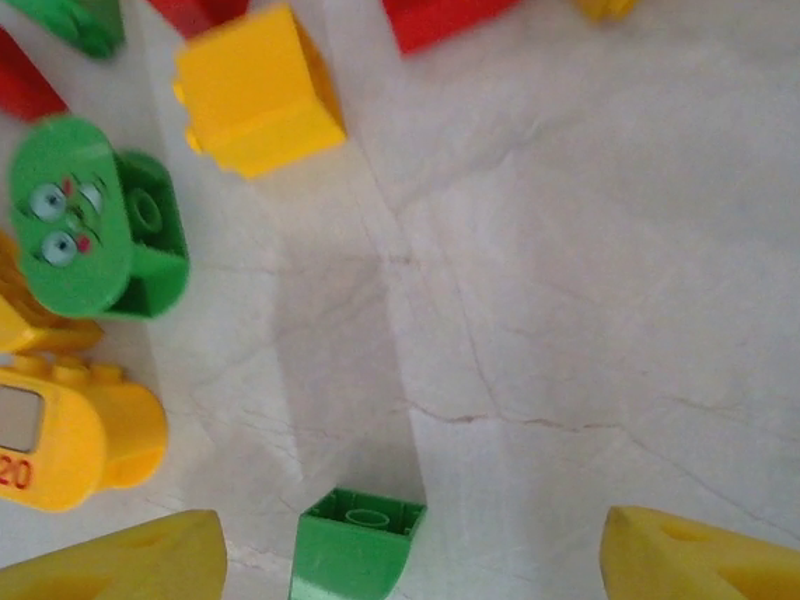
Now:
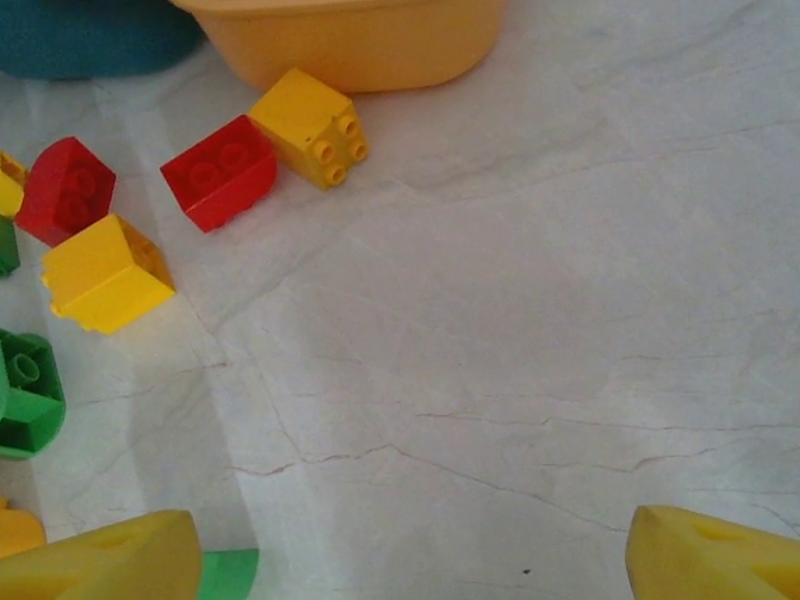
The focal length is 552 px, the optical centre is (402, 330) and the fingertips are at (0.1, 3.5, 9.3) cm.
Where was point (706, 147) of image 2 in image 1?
out of view
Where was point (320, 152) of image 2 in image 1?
out of view
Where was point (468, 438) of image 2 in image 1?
[729, 444]
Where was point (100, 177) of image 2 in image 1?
out of view
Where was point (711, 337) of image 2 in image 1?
out of view
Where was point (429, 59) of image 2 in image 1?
out of view
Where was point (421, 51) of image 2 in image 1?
out of view
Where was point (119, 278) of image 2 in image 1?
[290, 116]
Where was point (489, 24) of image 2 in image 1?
out of view
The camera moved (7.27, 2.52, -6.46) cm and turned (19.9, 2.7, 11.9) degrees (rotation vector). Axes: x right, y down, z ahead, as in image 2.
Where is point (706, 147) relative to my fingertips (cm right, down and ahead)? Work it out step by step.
Same point in image 1: out of view, so can't triangulate
Depth ≈ 23.4 cm
Right of the camera = (x − centre x) × depth ÷ focal length = (706 − 402) × 23.4 ÷ 552 = 12.9 cm
Down from the camera = (y − centre y) × depth ÷ focal length = (147 − 330) × 23.4 ÷ 552 = -7.8 cm
Offset = (right, down, depth) − fingertips = (12.9, -7.8, 23.4) − (0.1, 3.5, 9.3) = (12.8, -11.3, 14.1) cm
Would the fingertips close on that exact spot? no
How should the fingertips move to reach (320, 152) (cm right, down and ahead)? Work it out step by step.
Same point in image 1: out of view, so can't triangulate
Depth ≈ 23.5 cm
Right of the camera = (x − centre x) × depth ÷ focal length = (320 − 402) × 23.5 ÷ 552 = -3.5 cm
Down from the camera = (y − centre y) × depth ÷ focal length = (152 − 330) × 23.5 ÷ 552 = -7.6 cm
Offset = (right, down, depth) − fingertips = (-3.5, -7.6, 23.5) − (0.1, 3.5, 9.3) = (-3.6, -11.1, 14.2) cm
Would the fingertips close on that exact spot? no
